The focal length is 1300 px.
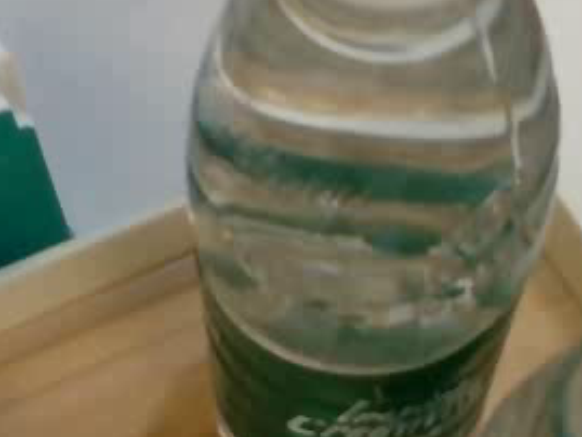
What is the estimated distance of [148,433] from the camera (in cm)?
31.1

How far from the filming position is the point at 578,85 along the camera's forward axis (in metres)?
0.362

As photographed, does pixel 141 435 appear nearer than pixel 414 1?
No

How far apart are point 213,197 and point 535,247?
54 mm

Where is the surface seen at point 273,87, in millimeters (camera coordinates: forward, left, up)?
(172, 2, 17)

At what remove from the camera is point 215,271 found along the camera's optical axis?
21.2cm

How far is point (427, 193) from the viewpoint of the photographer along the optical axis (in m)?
0.179

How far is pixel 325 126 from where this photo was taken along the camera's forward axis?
171 millimetres

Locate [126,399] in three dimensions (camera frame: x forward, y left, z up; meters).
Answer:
(0.315, 0.039, -0.044)

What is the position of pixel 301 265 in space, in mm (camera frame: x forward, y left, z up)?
(193, -2, -7)

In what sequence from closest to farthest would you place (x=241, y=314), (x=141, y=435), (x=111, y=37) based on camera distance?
(x=241, y=314)
(x=141, y=435)
(x=111, y=37)

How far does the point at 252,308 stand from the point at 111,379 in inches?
4.58

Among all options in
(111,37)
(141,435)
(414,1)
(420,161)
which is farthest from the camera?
(111,37)

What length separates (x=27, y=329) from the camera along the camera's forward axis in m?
0.323

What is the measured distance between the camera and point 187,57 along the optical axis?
0.370 meters

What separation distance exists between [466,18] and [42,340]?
0.627 ft

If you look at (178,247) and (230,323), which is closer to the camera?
(230,323)

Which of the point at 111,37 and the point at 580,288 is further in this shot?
the point at 111,37

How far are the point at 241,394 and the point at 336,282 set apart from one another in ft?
0.199

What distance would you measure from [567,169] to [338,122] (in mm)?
191

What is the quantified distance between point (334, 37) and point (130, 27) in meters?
0.223

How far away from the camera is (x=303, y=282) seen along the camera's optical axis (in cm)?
19.7

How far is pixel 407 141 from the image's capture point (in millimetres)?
172
